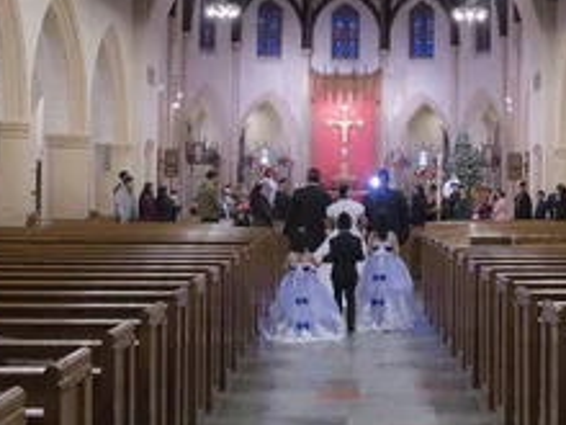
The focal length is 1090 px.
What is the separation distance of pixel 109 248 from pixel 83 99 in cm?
903

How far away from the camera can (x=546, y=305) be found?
5.03 metres

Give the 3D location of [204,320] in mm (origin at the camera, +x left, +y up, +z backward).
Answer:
(485, -678, -7125)

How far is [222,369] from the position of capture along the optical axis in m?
8.24

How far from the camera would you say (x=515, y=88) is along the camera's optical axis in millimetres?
28212

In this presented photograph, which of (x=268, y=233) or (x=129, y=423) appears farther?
(x=268, y=233)

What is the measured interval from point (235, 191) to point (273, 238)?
1395cm

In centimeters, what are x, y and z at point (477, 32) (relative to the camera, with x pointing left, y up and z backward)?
(-577, 535, -3182)

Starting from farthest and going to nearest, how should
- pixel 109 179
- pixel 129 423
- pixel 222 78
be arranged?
pixel 222 78 → pixel 109 179 → pixel 129 423

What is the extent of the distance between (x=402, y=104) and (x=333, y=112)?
211 cm

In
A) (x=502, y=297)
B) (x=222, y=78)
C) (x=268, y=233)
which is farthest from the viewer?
(x=222, y=78)

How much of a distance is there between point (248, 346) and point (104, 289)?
14.4ft

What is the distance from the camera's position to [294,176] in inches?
1304

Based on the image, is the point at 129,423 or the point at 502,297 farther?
the point at 502,297

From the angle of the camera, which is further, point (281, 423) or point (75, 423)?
point (281, 423)

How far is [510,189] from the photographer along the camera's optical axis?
27618 millimetres

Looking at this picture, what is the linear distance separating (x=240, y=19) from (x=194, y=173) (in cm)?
487

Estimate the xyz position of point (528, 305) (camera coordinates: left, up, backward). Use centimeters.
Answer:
(-129, -49, -566)

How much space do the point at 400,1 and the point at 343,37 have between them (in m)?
2.21

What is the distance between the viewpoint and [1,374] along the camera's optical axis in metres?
3.38

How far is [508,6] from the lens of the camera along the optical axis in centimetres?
2939

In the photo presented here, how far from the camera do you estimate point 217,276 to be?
766 cm

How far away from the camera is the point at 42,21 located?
1628cm
